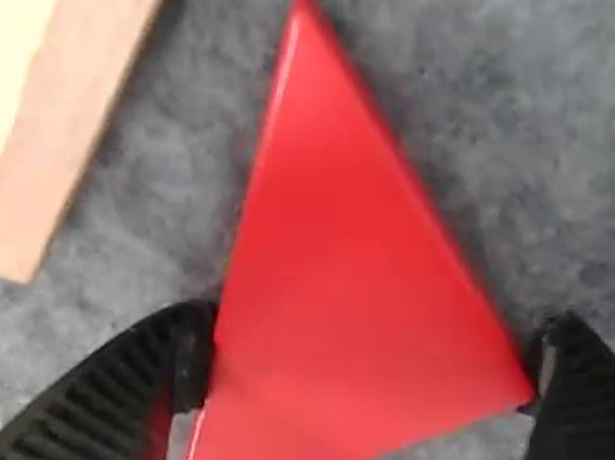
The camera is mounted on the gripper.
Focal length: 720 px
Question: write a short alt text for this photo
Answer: gripper around a red pointed block

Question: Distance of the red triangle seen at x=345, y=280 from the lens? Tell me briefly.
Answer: Roughly 104 millimetres.

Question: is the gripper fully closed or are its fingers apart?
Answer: fingers apart

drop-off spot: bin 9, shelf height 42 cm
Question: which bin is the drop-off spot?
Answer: bin 9

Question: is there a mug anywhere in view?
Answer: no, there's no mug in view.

